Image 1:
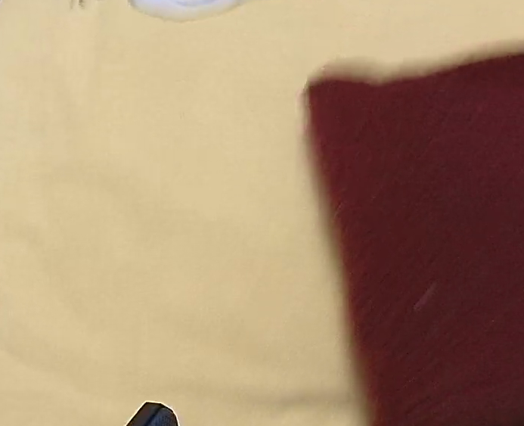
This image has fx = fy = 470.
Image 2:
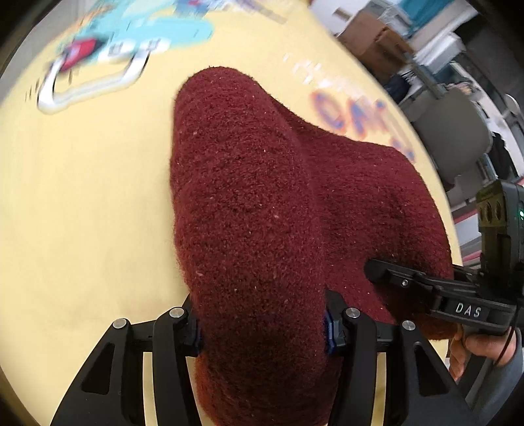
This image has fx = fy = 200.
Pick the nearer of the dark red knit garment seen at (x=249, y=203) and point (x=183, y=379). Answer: That would be point (x=183, y=379).
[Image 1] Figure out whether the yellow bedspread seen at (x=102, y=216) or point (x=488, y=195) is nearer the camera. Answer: It looks like point (x=488, y=195) is nearer.
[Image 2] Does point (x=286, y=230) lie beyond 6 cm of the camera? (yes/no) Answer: yes
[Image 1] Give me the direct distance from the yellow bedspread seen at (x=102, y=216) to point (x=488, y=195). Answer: About 21.2 cm.
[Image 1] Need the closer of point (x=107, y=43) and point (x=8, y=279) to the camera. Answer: That's point (x=8, y=279).
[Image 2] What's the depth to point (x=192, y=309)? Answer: Somewhere near 7.9 cm.
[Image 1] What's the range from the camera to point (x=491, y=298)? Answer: Close to 17.9 cm.
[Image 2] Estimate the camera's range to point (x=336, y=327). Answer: Somewhere near 6.8 cm.
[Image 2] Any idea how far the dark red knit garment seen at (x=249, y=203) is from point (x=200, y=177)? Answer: roughly 2.8 cm
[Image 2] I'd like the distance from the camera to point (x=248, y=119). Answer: 9.6 cm.
